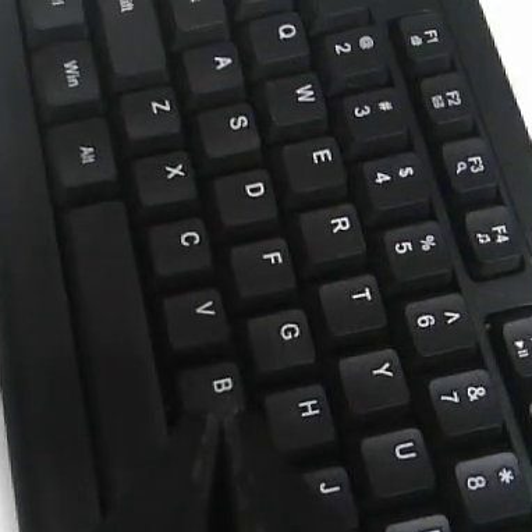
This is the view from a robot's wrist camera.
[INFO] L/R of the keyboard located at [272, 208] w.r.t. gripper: Right.
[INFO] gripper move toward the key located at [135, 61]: Left 2.1 centimeters, up 7.0 centimeters and forward 9.4 centimeters.
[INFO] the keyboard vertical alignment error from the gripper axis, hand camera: Up 3.6 centimeters.
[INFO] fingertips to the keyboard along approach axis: 6.9 centimeters.
